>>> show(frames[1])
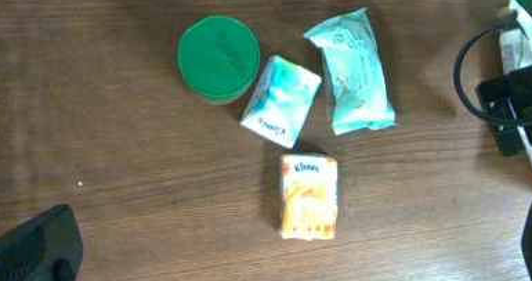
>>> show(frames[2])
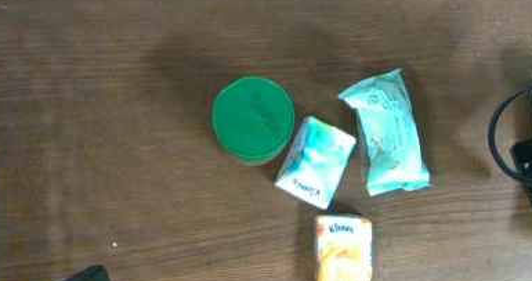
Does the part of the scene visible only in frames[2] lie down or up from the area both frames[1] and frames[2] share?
up
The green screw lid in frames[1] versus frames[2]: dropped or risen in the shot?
risen
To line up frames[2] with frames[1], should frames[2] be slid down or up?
up
